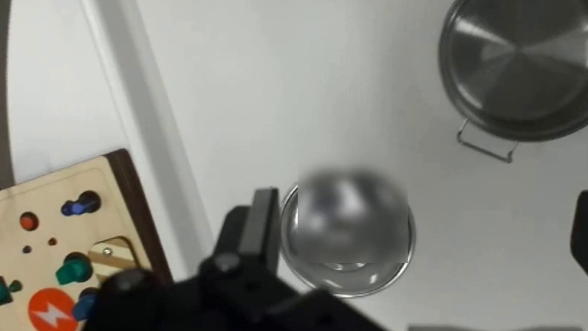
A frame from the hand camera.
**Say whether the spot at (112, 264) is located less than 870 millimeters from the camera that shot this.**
yes

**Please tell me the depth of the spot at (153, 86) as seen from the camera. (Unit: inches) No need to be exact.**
15 inches

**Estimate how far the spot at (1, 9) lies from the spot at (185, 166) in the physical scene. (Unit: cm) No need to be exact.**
101 centimeters

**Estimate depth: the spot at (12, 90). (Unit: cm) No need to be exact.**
41 centimeters

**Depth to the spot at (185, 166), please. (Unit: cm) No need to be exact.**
39 centimeters

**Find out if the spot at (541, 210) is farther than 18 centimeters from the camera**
yes

